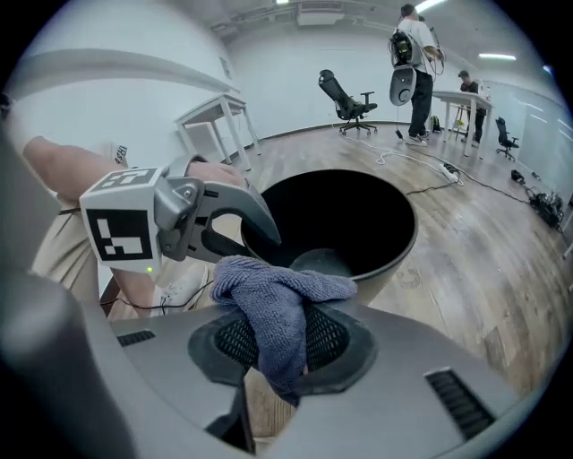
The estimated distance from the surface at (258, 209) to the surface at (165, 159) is 152.0 cm.
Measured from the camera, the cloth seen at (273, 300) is 7.2 cm away.
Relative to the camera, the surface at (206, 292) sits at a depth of 38.3 cm.
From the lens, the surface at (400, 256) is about 10.2 cm away.
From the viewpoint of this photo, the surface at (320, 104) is 255.5 cm away.
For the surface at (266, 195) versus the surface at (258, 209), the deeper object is the surface at (266, 195).
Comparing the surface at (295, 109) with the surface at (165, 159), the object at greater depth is the surface at (295, 109).
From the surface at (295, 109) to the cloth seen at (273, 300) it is 391.3 cm.
